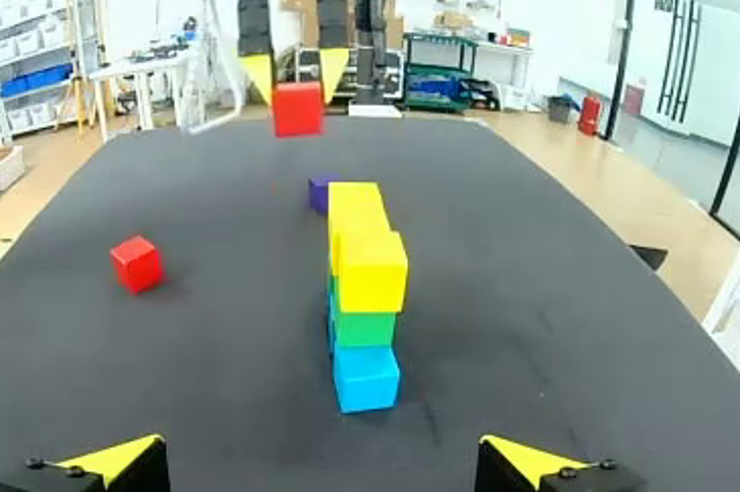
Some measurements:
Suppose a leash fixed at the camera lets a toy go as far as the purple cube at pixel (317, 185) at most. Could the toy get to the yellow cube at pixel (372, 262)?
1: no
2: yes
2
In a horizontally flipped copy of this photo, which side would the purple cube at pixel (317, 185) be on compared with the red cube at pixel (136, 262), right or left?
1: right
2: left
2
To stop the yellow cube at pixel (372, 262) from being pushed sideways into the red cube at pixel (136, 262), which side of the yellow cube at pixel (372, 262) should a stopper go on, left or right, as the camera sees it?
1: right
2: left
2
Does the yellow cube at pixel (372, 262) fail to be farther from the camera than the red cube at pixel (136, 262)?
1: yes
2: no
1
